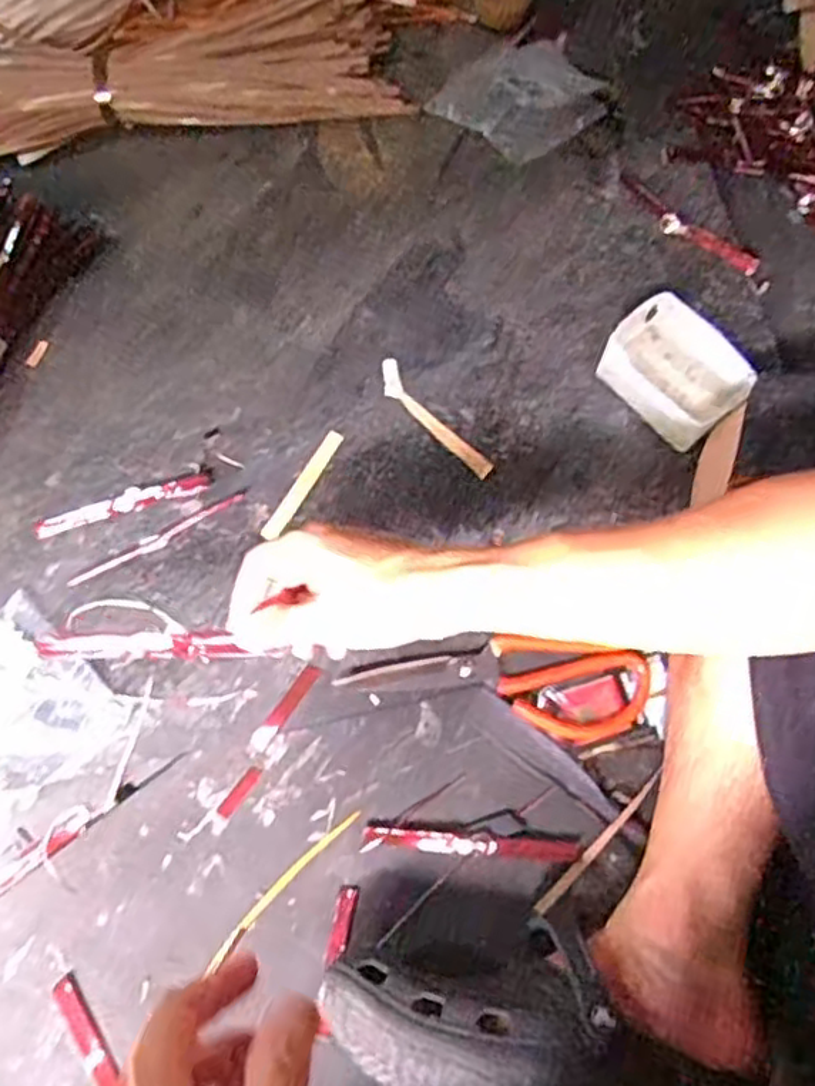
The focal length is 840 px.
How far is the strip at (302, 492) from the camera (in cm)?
65.3
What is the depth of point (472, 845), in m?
0.571
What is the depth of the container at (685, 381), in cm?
64.1
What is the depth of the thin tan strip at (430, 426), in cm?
66.7
